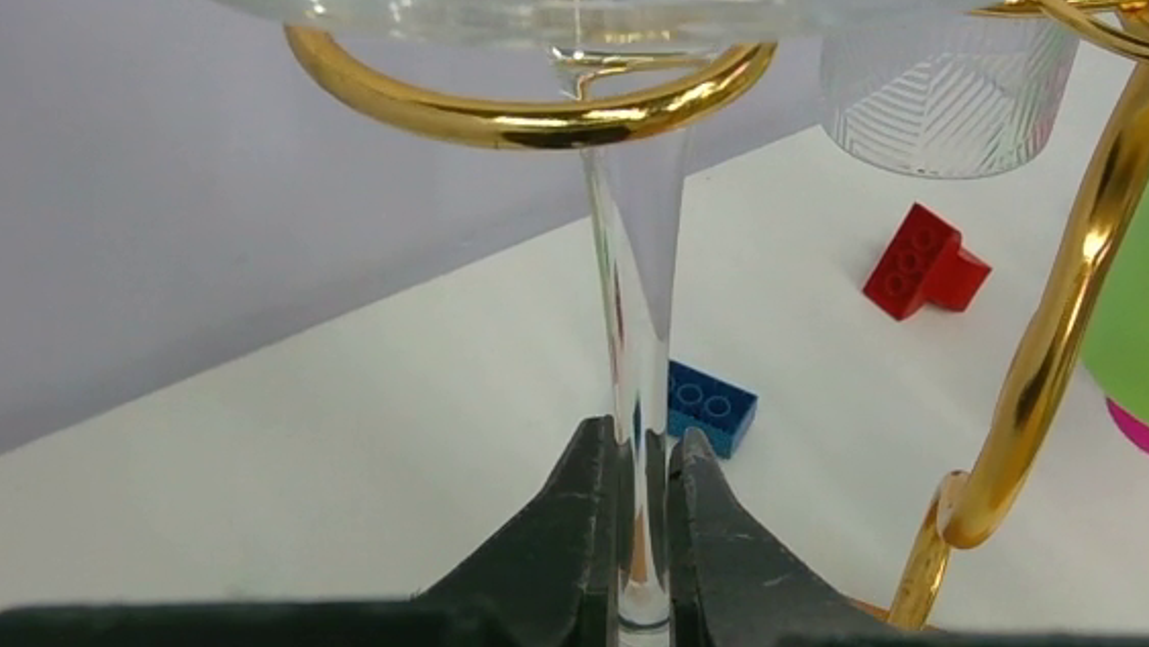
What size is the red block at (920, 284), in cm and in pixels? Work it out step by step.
Real size ≈ 6.1 cm
Edges: (898, 319), (957, 231)
Size in the image = sqrt((957 - 898)^2 + (319 - 231)^2) = 106 px
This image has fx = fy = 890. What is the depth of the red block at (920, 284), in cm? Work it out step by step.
Depth = focal length * real size / size in the image = 890 * 6.1 / 106 = 51.2 cm
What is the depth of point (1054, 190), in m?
0.62
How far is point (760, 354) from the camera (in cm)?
50.8
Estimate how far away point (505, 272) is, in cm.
55.2
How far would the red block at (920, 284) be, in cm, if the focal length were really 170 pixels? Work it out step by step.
Depth = focal length * real size / size in the image = 170 * 6.1 / 106 = 9.8 cm
